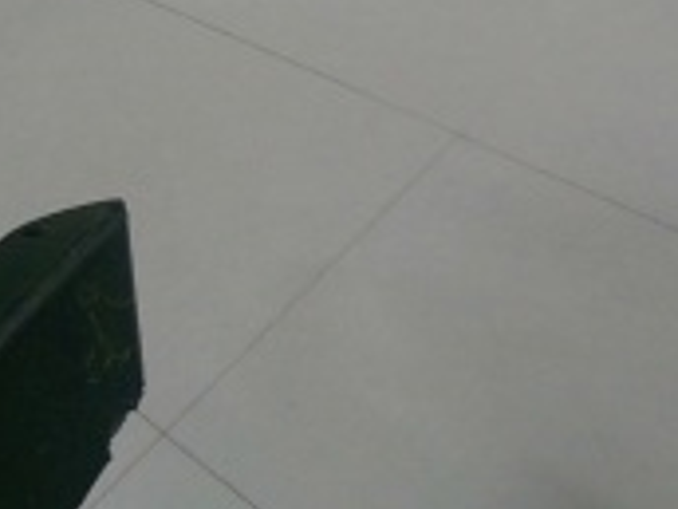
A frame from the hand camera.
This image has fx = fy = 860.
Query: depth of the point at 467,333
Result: 17cm
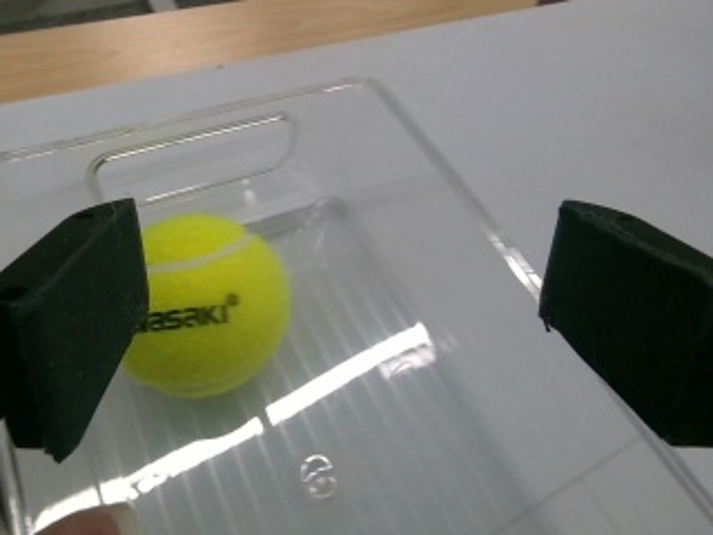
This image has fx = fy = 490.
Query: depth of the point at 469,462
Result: 20cm
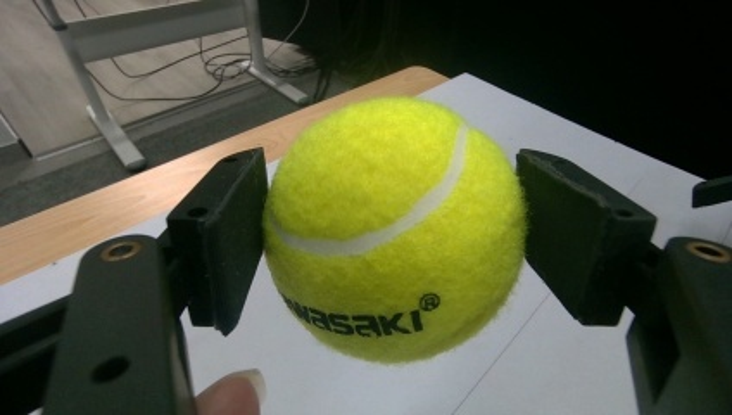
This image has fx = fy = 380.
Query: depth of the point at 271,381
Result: 25cm
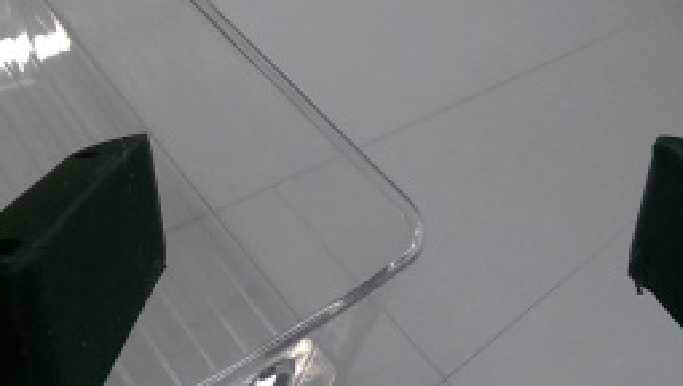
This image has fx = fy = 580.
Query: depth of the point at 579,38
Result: 34cm
